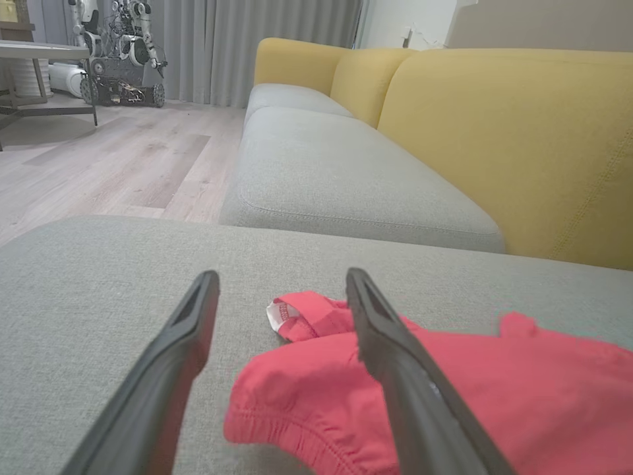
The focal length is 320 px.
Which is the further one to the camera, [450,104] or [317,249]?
[450,104]

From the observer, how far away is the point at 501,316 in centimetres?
32.0

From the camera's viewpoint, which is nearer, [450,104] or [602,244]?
[602,244]

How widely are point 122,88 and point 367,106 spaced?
2243mm

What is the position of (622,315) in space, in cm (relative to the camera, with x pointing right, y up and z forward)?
(33.2, -8.4, 36.9)

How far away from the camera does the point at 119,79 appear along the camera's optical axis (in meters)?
2.619

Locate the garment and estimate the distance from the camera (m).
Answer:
(517, 396), 0.180 m

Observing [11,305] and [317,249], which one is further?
[317,249]

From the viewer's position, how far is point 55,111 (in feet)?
5.880

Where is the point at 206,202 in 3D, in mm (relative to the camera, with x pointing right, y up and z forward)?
(-457, 147, 1299)

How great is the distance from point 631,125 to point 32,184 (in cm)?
173.1

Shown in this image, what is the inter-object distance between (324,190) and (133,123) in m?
2.179

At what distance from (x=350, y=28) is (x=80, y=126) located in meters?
2.675

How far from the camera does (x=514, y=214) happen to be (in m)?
0.713

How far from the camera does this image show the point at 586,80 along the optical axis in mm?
620

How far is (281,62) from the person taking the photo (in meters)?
2.592

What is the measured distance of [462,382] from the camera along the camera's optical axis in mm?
185

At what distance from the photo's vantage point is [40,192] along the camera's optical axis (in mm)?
1111
